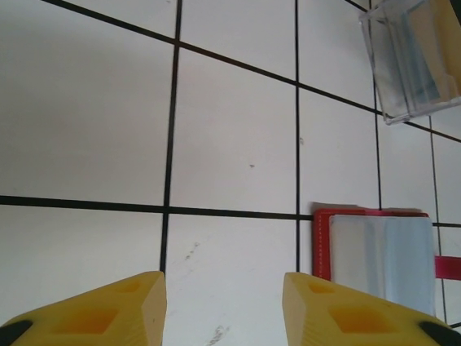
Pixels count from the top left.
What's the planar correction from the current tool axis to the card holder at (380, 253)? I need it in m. right by 0.129, then down by 0.105
